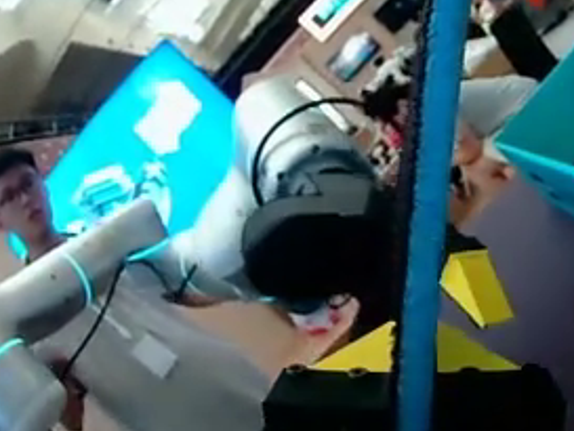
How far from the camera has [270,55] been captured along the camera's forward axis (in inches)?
270.23

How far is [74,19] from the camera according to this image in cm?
500.5

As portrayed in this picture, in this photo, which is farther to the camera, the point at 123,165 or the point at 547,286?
the point at 123,165

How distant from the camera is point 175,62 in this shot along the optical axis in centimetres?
154.9

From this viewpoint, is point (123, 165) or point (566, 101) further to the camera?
point (123, 165)

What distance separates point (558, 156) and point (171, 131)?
1.313m

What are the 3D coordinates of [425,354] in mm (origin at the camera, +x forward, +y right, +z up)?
(72, 23, -25)

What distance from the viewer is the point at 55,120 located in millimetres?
5589

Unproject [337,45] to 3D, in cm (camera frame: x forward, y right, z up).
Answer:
(648.0, 70.4, 262.0)

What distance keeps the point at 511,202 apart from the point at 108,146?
137.4 centimetres

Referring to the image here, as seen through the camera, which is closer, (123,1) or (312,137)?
(312,137)

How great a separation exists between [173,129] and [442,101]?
159.1 cm

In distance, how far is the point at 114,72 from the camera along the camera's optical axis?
19.837 ft

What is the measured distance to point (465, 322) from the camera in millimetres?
605

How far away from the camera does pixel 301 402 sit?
0.078m

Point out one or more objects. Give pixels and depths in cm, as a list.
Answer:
- insole [440, 106]: 6.1 cm

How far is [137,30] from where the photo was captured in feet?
19.225

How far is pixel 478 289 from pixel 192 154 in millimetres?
1462
